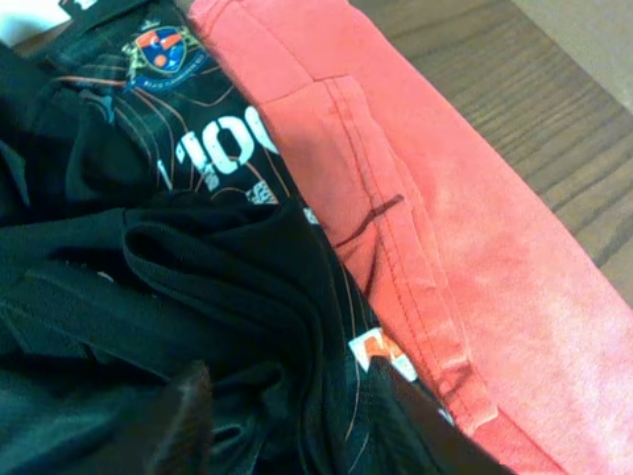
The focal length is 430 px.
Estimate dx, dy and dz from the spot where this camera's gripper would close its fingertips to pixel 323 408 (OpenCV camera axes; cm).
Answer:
(1.0, 3.0, 6.8)

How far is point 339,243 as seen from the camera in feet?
0.706

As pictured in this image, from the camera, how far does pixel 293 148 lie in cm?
23.1

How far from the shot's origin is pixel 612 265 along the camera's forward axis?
0.721 ft

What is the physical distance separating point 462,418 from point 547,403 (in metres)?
0.042

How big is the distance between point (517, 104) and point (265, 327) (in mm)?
192

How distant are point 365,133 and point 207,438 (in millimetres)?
184

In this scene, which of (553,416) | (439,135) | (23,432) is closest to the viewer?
(23,432)

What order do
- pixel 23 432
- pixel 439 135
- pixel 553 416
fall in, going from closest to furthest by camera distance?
pixel 23 432
pixel 553 416
pixel 439 135

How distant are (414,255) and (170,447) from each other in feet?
0.552

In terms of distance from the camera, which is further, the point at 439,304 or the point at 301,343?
the point at 439,304

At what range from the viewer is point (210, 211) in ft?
0.555

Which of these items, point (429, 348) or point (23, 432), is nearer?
point (23, 432)

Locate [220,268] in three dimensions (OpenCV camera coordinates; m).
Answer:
(-0.037, 0.012, 0.164)

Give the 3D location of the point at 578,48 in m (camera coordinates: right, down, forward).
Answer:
(0.154, -0.112, 0.262)

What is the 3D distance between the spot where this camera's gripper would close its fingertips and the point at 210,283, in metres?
0.077

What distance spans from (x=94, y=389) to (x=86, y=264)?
0.165 feet

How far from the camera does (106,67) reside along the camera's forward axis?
0.727 ft

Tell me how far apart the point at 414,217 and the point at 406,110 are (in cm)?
6.5

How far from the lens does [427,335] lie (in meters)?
0.202

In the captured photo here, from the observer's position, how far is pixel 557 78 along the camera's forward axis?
25.6 centimetres

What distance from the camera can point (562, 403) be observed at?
0.197m

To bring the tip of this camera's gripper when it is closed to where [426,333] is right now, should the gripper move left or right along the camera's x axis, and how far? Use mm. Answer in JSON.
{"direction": "right", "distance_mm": 58}

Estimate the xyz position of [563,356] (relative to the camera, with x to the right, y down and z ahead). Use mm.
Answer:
(112, 55, 203)

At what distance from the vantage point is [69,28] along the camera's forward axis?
228 millimetres

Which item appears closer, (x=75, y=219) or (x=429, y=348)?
(x=75, y=219)

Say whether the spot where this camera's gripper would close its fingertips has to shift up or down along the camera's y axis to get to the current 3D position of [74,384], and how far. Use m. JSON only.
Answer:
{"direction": "down", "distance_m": 0.024}
